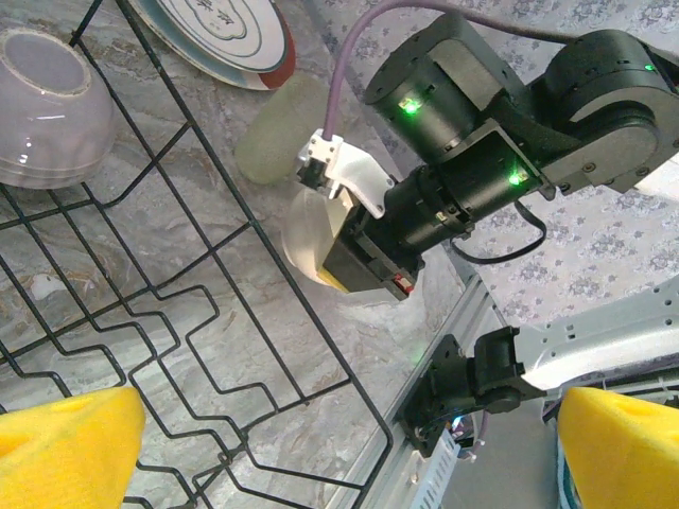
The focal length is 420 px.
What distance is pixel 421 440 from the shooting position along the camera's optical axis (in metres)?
0.504

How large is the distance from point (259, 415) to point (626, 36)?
390mm

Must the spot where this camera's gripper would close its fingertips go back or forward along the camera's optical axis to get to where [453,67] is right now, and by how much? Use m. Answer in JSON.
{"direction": "forward", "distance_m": 0.134}

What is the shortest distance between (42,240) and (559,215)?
2.401 ft

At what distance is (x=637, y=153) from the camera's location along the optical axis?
21.9 cm

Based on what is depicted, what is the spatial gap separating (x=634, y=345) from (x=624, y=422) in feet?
1.256

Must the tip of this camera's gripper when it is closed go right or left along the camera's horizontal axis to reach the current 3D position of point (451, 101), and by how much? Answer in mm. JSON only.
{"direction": "right", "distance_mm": 60}

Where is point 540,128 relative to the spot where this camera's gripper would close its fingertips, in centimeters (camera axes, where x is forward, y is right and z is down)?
(13.6, 10.7, -10.5)

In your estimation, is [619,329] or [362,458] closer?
[619,329]

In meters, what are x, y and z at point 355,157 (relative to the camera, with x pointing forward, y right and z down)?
(0.319, 0.009, -0.075)

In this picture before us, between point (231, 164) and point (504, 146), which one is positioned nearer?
point (504, 146)

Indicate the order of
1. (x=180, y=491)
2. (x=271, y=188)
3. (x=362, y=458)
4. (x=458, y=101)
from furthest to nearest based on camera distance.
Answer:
(x=271, y=188), (x=362, y=458), (x=180, y=491), (x=458, y=101)

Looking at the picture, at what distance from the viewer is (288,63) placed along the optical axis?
58.7 cm

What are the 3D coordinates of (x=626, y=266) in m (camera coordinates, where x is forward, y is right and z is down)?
(0.698, 0.477, 0.020)

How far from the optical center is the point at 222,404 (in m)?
0.358

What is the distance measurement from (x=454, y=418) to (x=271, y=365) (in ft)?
0.909

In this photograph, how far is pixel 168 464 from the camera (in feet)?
1.016

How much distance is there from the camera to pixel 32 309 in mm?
282

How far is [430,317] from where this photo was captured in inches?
25.39

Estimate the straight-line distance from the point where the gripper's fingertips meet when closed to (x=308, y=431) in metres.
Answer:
0.348

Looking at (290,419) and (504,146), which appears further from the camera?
(290,419)

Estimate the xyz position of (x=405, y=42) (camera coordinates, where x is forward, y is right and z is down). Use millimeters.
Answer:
(251, 37, -129)

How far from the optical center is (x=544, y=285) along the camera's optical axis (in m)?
0.777

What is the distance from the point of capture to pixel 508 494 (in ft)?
2.026

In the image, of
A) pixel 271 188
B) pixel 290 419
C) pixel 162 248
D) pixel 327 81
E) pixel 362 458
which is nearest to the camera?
pixel 162 248

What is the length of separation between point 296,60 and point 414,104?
0.481 metres

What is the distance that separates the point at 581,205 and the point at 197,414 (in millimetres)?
668
